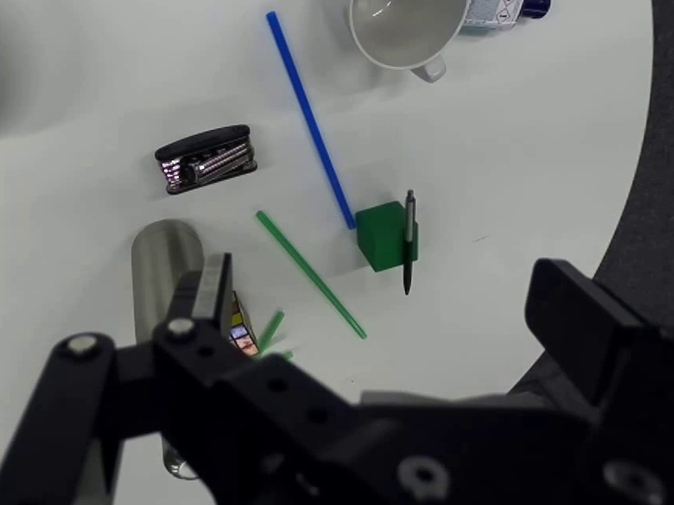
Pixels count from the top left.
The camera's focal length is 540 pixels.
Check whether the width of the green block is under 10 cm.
Yes
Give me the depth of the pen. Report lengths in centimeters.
52.5
